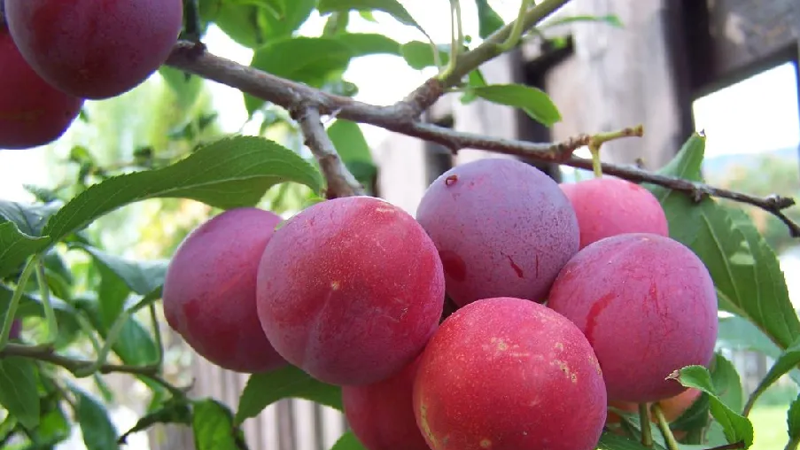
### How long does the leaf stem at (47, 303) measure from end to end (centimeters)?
2.1

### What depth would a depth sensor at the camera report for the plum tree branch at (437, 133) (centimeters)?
28.7

